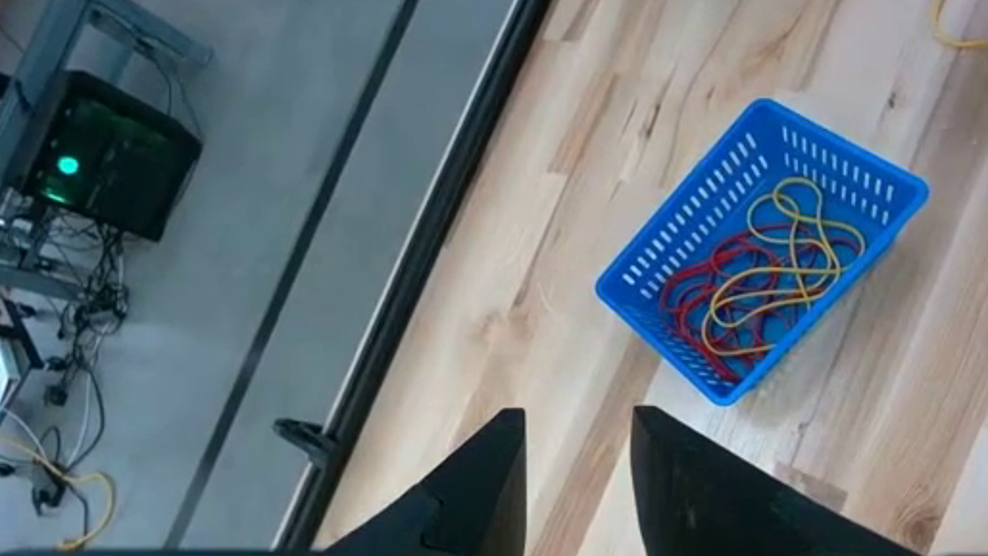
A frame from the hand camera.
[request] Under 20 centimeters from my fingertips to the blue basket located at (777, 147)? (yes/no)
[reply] No
